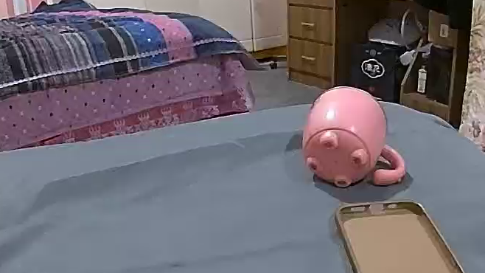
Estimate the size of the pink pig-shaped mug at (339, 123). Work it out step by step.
Physical span ≈ 9.1 cm
Endpoints: (326, 90), (362, 182)
Apparent span = √((362 − 326)² + (182 − 90)²) = 99 px
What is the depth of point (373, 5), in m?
2.272
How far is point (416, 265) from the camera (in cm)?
29.0
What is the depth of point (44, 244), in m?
0.343
